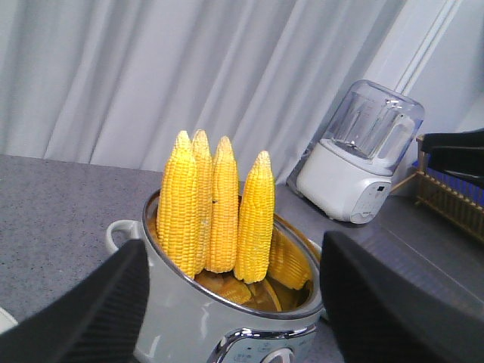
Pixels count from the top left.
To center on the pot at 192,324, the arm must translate left.
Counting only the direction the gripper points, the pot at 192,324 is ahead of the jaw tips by 0.170 m.
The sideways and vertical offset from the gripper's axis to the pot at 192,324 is 0.036 m left and 0.194 m down.
